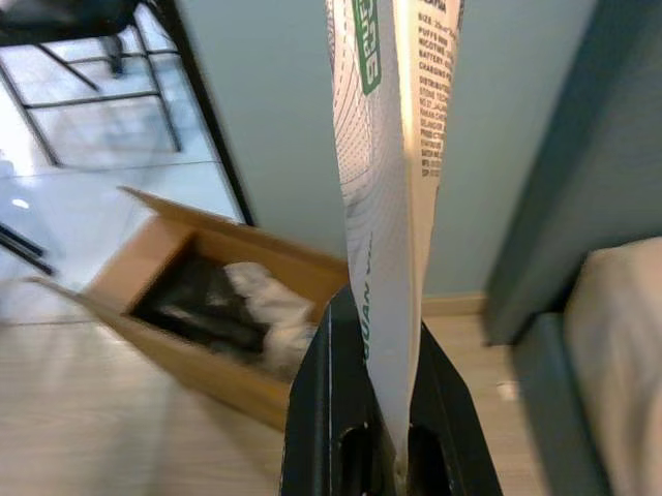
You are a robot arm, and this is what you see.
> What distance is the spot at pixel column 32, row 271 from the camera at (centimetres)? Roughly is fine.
105 centimetres
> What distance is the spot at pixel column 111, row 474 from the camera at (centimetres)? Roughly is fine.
77 centimetres
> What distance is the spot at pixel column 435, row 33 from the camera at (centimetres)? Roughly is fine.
6 centimetres
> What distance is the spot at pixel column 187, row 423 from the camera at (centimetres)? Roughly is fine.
81 centimetres
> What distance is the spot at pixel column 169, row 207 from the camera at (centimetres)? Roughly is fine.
61 centimetres
